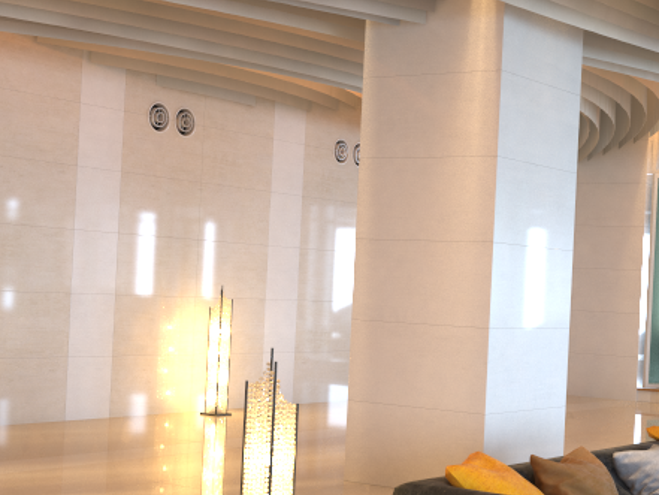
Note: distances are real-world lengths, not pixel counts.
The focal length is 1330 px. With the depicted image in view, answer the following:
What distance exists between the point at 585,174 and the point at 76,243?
9.02m

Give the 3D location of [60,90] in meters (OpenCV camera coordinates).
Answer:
(-2.68, -1.57, 13.65)

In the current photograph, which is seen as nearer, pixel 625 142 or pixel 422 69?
pixel 422 69

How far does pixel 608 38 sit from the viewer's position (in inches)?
430

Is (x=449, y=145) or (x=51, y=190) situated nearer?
(x=449, y=145)

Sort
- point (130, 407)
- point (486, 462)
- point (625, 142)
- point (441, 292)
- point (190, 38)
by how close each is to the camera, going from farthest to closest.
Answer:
point (625, 142)
point (130, 407)
point (190, 38)
point (441, 292)
point (486, 462)

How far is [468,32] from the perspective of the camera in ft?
32.1

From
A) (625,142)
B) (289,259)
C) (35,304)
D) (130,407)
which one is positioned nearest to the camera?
(35,304)

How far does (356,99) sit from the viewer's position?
17.5 meters

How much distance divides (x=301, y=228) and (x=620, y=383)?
5.92 metres

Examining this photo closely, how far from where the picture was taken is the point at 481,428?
952cm

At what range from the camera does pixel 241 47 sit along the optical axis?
39.3 feet

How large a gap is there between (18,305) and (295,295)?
4217 millimetres

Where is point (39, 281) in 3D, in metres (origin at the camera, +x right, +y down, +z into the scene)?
(-2.86, 0.35, 13.48)

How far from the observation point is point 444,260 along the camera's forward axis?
9.80 meters

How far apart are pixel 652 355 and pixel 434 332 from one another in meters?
10.4

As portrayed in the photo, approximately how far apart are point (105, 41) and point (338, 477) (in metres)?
4.36

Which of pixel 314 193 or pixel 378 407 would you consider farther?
pixel 314 193

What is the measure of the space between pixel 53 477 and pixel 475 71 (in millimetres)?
4306

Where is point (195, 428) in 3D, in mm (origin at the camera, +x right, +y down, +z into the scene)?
(-1347, 1827, 13506)

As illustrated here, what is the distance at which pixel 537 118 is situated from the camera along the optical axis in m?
10.0

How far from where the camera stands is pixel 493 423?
961 centimetres

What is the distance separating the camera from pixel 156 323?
14.7 meters
